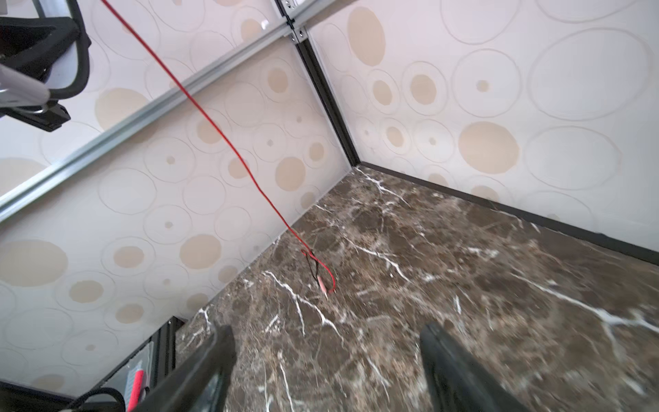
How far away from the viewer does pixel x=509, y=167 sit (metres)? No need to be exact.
0.42 metres
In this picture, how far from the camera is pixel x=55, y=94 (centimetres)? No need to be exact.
23 centimetres
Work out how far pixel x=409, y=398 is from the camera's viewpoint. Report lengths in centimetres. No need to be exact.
31 centimetres
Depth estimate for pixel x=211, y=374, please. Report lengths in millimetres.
77 millimetres
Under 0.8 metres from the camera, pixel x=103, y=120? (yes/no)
yes
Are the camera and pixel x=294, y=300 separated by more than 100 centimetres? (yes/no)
no
